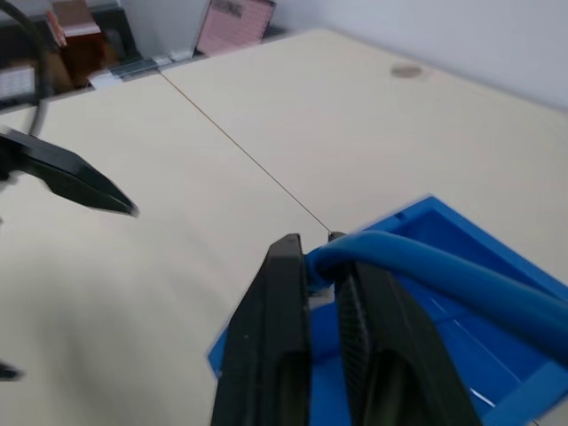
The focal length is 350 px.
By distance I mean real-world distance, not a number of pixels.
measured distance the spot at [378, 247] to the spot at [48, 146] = 17.9 cm.
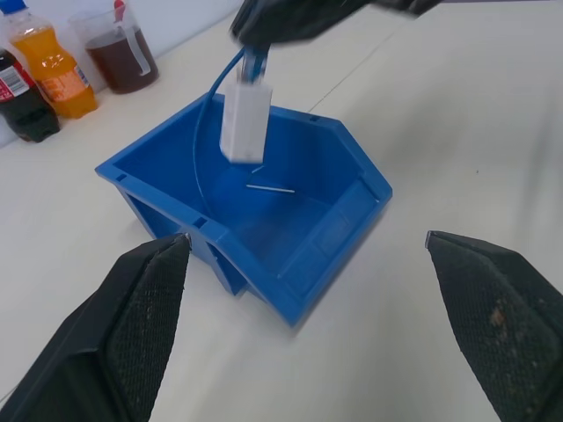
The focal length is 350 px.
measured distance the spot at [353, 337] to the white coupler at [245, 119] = 13.9 cm.
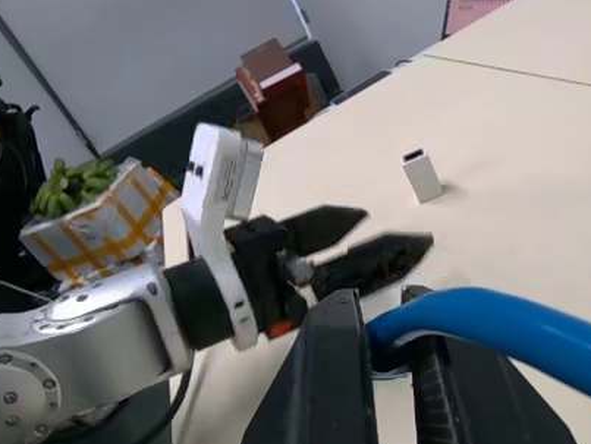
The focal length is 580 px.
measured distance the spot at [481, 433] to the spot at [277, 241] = 21.9 cm.
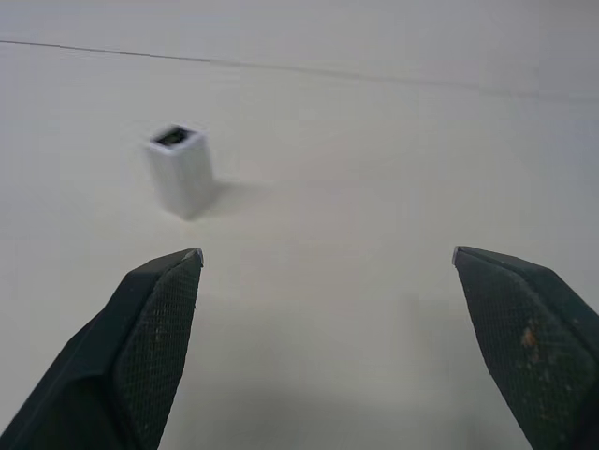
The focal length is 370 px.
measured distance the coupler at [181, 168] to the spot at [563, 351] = 12.6 cm.
